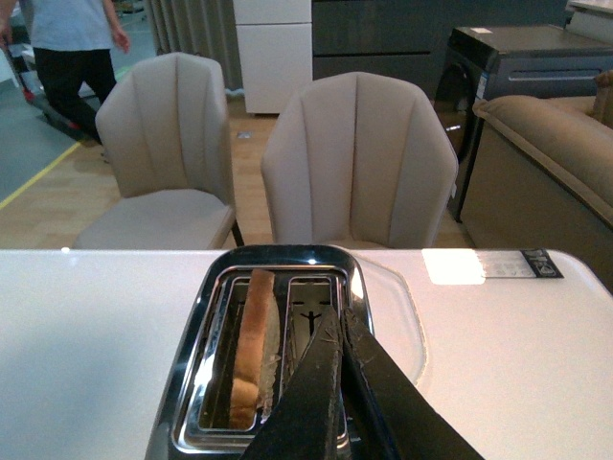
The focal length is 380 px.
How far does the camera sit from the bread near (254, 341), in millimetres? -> 260 mm.
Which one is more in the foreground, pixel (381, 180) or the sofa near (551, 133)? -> Pixel (381, 180).
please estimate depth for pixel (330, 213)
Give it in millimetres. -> 1124 mm.
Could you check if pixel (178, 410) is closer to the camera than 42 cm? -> Yes.
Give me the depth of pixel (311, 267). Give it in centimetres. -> 36.7 cm.
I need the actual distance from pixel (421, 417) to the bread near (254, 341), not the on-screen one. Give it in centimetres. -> 20.8 cm.
